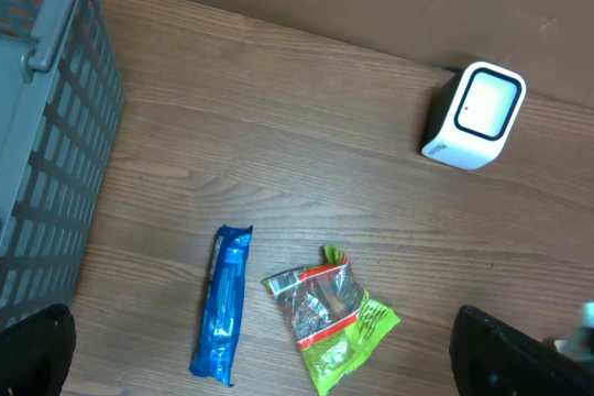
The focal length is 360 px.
Prompt: With y measured upward from the image's bottom edge, is the y of the barcode less than the y of the blue packet at pixel (213, 359)? Format: JSON
Response: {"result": "no"}

Prompt: From the viewpoint of someone looking back toward the camera, is the blue packet at pixel (213, 359) left of the green packet at pixel (340, 322)? Format: JSON
Response: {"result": "no"}

Prompt: If a tool sweeps the green packet at pixel (340, 322) rightward in the camera image, does the green packet at pixel (340, 322) get closer to the blue packet at pixel (213, 359)? Format: JSON
Response: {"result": "no"}

